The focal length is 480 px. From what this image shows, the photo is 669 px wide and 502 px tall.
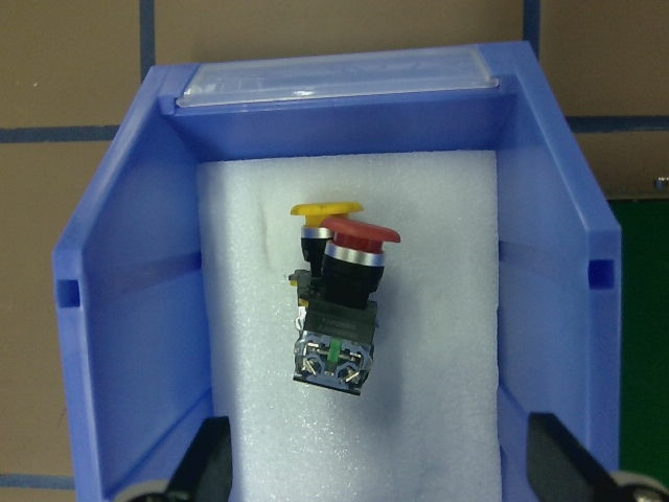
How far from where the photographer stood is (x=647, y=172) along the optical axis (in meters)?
0.292

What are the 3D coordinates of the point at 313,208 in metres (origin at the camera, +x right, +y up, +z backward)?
(-0.012, 0.022, -0.245)

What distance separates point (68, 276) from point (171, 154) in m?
0.097

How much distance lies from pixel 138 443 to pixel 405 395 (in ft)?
0.472

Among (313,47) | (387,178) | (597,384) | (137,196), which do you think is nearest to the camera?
(597,384)

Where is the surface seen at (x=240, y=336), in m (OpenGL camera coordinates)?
(-0.057, -0.049, -0.287)

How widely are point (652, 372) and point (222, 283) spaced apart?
22.9cm

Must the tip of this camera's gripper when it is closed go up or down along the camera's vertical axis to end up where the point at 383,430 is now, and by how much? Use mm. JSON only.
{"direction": "down", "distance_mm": 46}

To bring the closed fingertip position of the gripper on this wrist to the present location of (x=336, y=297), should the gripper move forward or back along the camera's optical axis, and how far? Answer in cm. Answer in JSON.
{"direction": "forward", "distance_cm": 6.8}

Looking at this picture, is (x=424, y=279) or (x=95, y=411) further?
(x=424, y=279)

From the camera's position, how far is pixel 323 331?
225 mm

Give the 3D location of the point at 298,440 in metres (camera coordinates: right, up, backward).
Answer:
(-0.023, -0.111, -0.287)

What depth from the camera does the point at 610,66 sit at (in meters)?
0.289

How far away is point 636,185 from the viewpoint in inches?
11.56

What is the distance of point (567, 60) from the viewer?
29.1cm

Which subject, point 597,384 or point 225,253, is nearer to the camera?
point 597,384

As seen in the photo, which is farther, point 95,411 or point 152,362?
point 152,362

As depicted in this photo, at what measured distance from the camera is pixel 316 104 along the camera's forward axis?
24.0 cm

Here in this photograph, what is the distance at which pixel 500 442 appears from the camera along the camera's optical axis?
276mm

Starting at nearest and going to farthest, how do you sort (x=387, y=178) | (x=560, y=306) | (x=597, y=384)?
(x=597, y=384)
(x=560, y=306)
(x=387, y=178)

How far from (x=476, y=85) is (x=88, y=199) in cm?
18.1

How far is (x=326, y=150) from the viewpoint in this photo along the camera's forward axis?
0.897 ft

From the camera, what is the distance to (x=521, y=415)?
24.1 cm

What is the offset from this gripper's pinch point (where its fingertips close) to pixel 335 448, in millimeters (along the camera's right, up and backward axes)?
(-14, -58, -126)

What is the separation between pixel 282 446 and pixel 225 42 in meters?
0.251

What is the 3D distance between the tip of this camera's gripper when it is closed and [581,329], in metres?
0.080
